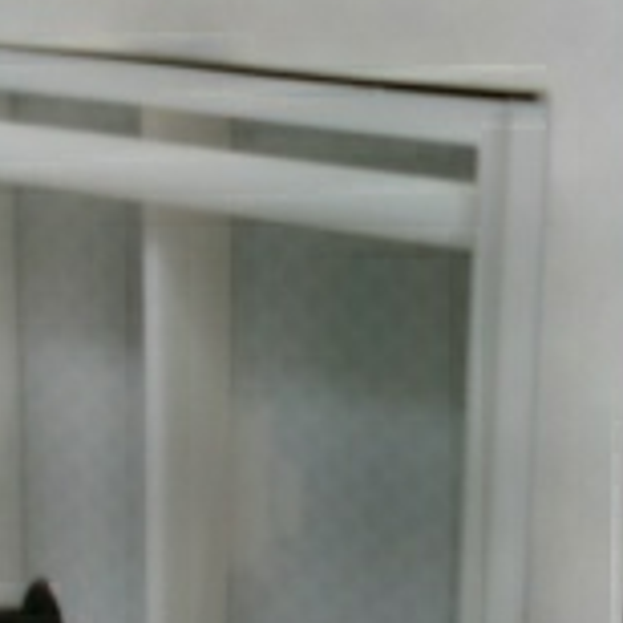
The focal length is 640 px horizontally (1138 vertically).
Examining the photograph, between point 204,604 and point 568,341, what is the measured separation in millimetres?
95

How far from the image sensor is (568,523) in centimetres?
12.7

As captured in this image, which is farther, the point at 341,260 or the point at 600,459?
the point at 341,260

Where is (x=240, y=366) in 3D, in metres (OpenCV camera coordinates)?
(-0.018, 0.008, 0.167)

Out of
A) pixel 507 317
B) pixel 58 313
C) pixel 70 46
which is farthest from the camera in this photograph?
pixel 58 313

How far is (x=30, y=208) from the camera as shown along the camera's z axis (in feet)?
0.580

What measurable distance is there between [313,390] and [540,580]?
6.1 centimetres

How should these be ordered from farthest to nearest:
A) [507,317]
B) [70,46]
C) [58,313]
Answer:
[58,313]
[70,46]
[507,317]

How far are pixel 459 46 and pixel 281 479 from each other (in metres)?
0.078

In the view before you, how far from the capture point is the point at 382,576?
0.163 m

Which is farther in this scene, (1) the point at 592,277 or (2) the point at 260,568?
(2) the point at 260,568

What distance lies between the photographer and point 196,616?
16.0cm

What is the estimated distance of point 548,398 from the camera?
4.93 inches

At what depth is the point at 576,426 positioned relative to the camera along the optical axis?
12.4 centimetres

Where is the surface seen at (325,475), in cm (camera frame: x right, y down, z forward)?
(0.4, 2.4, 16.4)

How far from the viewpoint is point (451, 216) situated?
107 mm

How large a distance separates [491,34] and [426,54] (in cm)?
1.3

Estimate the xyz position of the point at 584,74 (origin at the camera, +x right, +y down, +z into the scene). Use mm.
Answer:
(52, -25, 118)

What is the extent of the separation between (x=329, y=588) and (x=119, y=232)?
76 millimetres

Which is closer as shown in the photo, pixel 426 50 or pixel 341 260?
pixel 426 50

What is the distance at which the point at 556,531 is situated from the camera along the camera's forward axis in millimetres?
127

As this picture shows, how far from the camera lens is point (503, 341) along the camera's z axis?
0.349 feet
